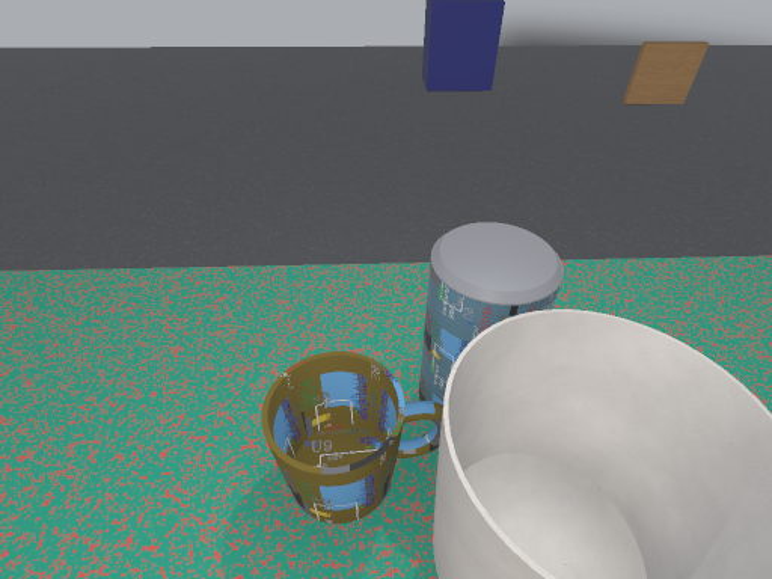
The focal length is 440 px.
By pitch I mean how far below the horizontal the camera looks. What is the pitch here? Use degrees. 41
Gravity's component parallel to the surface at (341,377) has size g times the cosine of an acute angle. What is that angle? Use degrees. 4
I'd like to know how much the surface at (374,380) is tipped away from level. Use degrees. 87
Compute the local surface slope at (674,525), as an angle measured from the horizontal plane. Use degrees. 87
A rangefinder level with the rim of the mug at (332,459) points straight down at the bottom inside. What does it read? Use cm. 6.1
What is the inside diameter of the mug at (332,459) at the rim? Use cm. 6.5
